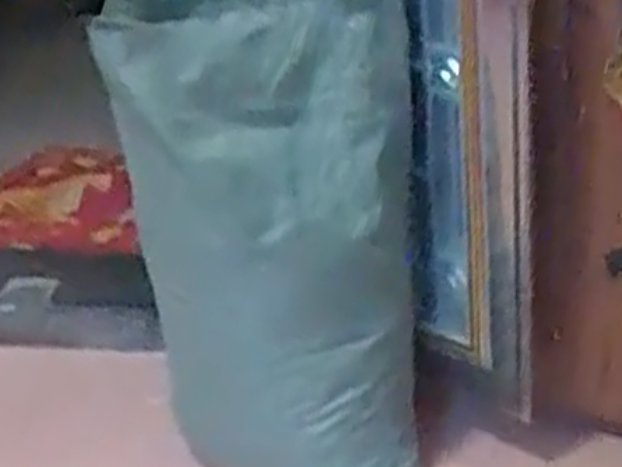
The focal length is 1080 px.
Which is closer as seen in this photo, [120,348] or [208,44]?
[208,44]

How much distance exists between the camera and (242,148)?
137.2 cm

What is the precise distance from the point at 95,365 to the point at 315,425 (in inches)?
22.54

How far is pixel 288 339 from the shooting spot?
144.2 centimetres

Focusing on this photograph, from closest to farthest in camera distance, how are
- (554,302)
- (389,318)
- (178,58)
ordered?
(178,58)
(389,318)
(554,302)

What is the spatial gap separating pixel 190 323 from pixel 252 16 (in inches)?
16.36

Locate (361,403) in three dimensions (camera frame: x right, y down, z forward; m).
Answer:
(0.070, 0.233, 1.501)

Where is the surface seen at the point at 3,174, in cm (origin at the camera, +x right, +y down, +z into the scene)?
(-75.1, -14.9, 275.6)

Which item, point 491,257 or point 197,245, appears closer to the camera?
point 197,245

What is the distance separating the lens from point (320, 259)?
1.425m

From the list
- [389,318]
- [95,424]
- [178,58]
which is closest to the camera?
[178,58]

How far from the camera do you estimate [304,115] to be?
4.532 ft

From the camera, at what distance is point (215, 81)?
4.464 feet

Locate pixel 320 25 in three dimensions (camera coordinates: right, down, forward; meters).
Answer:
(0.012, -0.263, 1.365)

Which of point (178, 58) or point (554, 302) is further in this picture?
point (554, 302)

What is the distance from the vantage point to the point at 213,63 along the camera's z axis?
1350 millimetres

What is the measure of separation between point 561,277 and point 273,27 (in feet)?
1.948

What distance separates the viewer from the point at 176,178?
1362 mm

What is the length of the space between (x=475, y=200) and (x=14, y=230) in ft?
4.491

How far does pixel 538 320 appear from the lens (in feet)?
5.515

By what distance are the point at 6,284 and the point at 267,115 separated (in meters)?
0.883

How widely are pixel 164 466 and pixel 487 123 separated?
2.565 feet

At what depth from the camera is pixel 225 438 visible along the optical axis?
1558 millimetres
